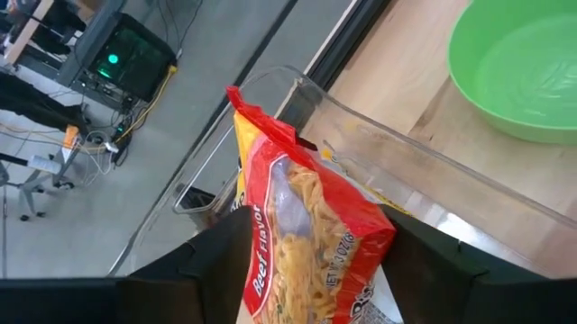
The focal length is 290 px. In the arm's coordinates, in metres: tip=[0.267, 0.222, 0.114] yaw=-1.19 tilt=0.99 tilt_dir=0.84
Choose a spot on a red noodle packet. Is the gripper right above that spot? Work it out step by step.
Red noodle packet: pixel (310, 224)
Where the gripper would land: (317, 215)
Gap right in the picture: about 0.006 m (measured parallel to the ground, though from here the point appears left of the landing spot)
Gap up in the picture: about -0.009 m
Picture right, in the arm's axes = (cos(yaw), sin(yaw)) = (cos(-1.19), sin(-1.19)) = (0.372, -0.928)
Picture up, in the arm's axes = (-sin(yaw), cos(yaw)) = (0.928, 0.372)
Move = gap right * picture right + gap up * picture up = 0.006 * (0.372, -0.928) + (-0.009) * (0.928, 0.372) = (-0.006, -0.009) m
Goal = tip + move = (0.267, 0.222) + (-0.006, -0.009) = (0.261, 0.213) m
Length of the move = sqrt((-0.006)^2 + (-0.009)^2) = 0.011 m
Lined up (within 0.02 m)? 0.011 < 0.02, so yes
